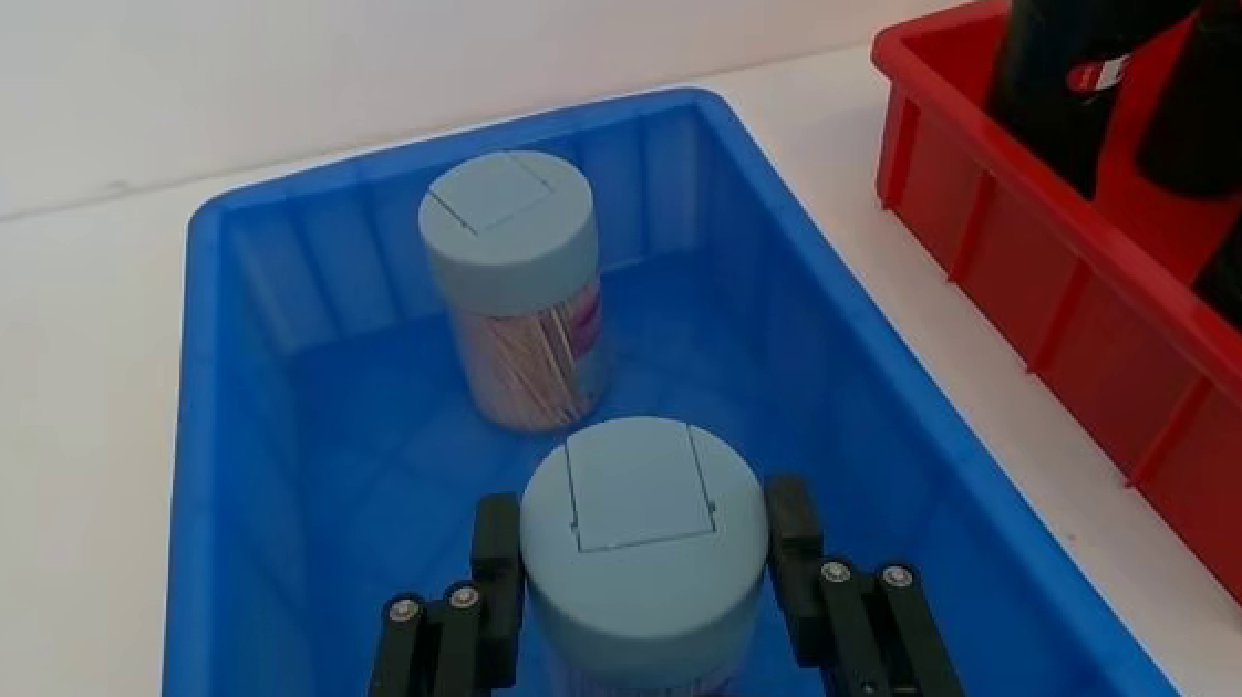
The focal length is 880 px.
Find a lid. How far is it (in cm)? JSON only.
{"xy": [508, 217], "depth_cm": 23.2}
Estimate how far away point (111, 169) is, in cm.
37.2
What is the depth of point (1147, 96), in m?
0.372
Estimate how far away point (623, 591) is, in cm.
16.4
